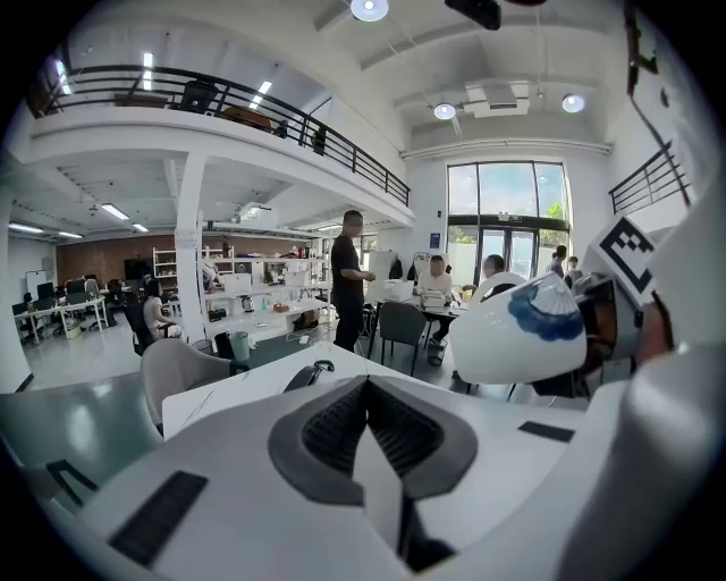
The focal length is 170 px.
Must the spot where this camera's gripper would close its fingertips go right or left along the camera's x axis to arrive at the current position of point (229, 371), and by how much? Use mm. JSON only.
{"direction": "left", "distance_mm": 700}

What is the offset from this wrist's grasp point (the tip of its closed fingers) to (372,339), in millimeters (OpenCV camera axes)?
(112, 527, 1841)

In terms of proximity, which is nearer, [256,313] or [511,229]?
[256,313]

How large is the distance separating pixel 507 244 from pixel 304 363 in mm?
5381

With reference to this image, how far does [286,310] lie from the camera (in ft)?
8.17

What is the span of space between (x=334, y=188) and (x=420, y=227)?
3.18 metres

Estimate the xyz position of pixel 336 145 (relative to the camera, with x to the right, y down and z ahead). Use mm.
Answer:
(-515, -2872, 2774)

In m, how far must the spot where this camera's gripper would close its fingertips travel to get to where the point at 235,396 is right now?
0.55

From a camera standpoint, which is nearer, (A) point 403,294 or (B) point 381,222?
(A) point 403,294

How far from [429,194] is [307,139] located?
3793 millimetres

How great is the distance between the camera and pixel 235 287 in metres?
1.84

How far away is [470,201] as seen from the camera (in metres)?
4.17

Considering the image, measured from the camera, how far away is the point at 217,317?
198.4 cm

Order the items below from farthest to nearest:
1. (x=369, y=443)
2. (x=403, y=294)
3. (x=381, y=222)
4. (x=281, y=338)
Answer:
1. (x=381, y=222)
2. (x=281, y=338)
3. (x=403, y=294)
4. (x=369, y=443)

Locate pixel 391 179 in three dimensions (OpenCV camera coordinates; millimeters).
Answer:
(826, -3094, 4255)

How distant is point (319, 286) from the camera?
2.72 meters

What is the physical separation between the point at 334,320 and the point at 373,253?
291.6 centimetres

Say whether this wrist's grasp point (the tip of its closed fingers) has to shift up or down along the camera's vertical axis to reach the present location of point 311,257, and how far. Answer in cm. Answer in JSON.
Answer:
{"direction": "up", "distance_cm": 61.5}

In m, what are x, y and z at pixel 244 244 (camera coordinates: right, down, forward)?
(-4.513, -1.760, 5.680)

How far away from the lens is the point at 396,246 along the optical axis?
17.652 ft

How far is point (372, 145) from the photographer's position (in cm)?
359.7

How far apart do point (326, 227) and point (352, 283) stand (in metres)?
4.52

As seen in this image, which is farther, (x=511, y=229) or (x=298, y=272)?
(x=511, y=229)

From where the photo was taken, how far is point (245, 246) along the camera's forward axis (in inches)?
224.92

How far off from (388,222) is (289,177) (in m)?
3.72

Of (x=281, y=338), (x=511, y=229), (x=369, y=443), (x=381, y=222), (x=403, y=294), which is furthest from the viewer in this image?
(x=381, y=222)

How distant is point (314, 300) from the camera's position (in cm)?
332.3
